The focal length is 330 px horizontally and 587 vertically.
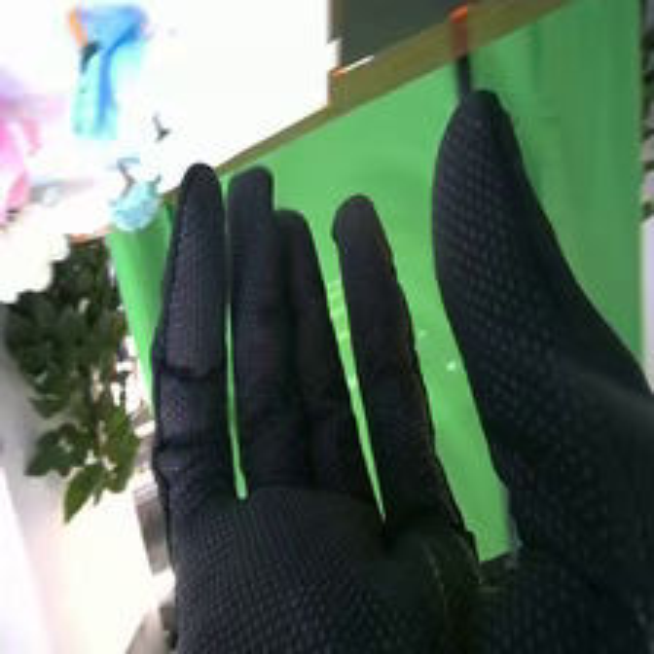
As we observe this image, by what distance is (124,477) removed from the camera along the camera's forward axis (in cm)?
298.4

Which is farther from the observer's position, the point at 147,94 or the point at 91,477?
the point at 91,477

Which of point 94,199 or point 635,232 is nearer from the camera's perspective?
point 94,199

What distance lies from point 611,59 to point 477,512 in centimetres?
106.7

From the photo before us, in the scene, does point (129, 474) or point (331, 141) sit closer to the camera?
point (331, 141)

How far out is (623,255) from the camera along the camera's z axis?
1.250m

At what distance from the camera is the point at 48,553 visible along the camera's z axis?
257.9 centimetres

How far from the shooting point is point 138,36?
5.94 inches

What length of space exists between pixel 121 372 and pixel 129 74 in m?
3.341

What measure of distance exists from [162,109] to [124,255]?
1261mm

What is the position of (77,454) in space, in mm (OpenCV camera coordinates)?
(-2139, 616, 2764)

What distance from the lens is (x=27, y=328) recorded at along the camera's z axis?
248.6 centimetres

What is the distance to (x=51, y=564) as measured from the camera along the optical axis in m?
2.584

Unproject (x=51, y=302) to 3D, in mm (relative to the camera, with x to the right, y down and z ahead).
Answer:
(-2130, -97, 2493)

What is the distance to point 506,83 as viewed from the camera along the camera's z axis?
118.2 centimetres

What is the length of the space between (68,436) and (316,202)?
273.1cm

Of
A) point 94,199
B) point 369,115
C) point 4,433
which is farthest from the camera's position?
point 4,433

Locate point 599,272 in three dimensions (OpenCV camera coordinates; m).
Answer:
(1.037, -0.112, 1.256)

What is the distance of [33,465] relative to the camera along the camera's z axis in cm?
253.7

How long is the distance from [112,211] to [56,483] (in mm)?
3290

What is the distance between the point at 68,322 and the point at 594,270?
3308 mm

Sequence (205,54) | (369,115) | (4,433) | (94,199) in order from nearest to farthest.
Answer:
(205,54)
(94,199)
(369,115)
(4,433)

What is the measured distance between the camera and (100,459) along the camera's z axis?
287.7 centimetres
